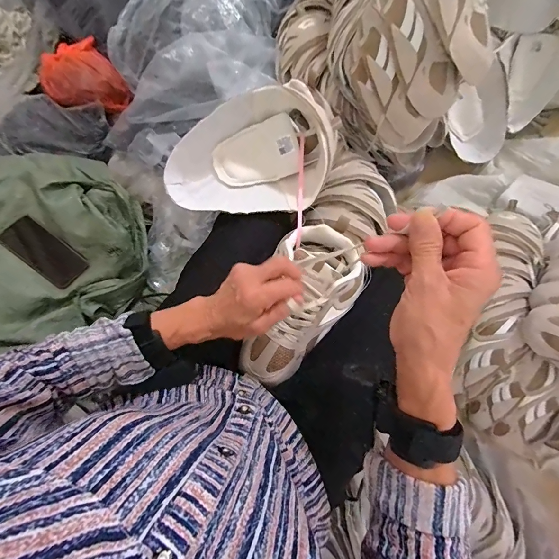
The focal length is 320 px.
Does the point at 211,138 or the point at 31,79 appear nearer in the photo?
the point at 211,138

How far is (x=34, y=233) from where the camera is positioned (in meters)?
0.693

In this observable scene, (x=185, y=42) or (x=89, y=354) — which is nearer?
(x=89, y=354)

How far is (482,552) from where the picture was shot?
57.6 centimetres

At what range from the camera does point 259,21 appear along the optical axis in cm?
82.2

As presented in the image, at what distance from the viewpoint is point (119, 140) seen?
0.781 m

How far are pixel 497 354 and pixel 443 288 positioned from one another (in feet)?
1.830

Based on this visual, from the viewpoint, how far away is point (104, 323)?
0.339 meters

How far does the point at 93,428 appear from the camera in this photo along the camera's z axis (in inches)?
8.16

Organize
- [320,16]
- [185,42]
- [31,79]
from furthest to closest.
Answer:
[31,79] → [185,42] → [320,16]

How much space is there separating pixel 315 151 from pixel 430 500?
0.467 m

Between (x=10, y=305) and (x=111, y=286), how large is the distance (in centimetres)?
19.6

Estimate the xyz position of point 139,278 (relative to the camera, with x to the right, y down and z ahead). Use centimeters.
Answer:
(-30.9, -0.3, 70.5)

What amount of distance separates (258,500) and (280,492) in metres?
0.034

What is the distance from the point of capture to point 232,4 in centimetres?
78.3

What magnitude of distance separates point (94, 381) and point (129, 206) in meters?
0.486

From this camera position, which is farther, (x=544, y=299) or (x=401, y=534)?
(x=544, y=299)

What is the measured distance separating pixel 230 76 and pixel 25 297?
0.667 meters

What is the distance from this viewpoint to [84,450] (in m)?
0.190

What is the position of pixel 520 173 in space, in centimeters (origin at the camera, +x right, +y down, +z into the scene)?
(65.8, -28.9, 87.3)

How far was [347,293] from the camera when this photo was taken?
436mm

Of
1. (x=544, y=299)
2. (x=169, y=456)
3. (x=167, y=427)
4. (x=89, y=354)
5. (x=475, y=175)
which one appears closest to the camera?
(x=169, y=456)

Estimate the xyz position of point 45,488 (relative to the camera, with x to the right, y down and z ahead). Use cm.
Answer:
(-11.9, 10.6, 16.2)
